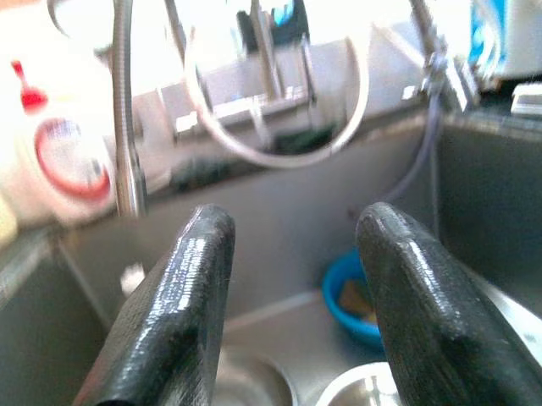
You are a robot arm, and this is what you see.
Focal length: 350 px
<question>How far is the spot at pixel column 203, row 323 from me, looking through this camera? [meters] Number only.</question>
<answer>0.06</answer>
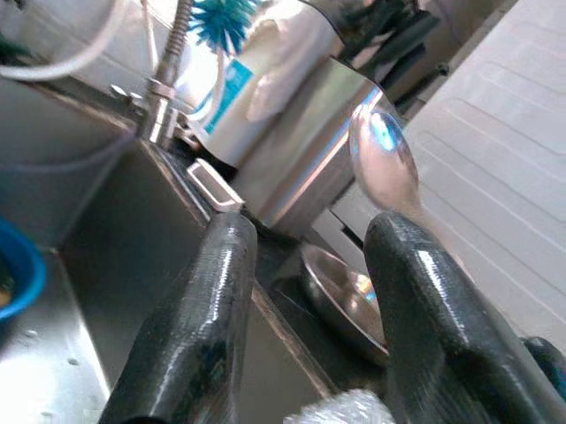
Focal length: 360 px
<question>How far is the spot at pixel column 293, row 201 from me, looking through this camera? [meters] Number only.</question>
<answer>0.46</answer>
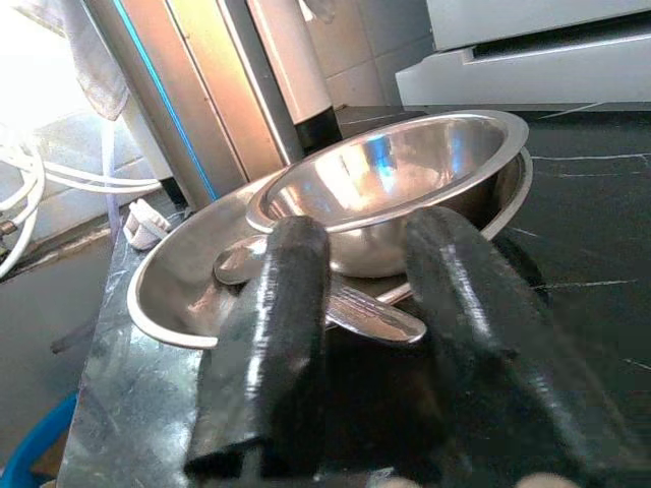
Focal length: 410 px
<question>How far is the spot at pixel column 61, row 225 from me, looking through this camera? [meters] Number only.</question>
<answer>0.51</answer>
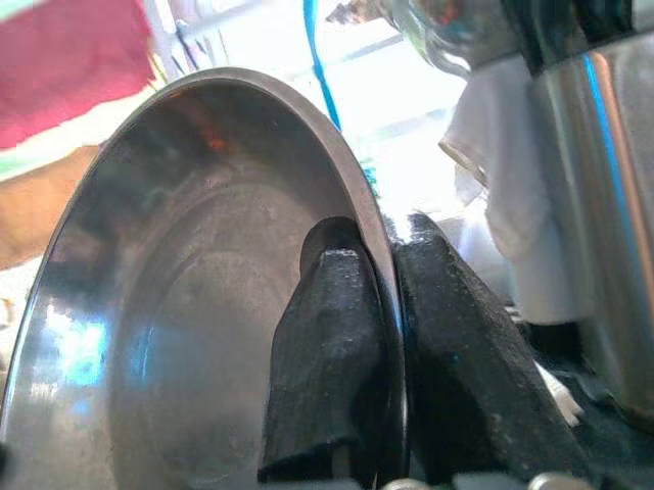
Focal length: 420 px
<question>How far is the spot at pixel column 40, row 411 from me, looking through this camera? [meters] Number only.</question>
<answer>0.17</answer>
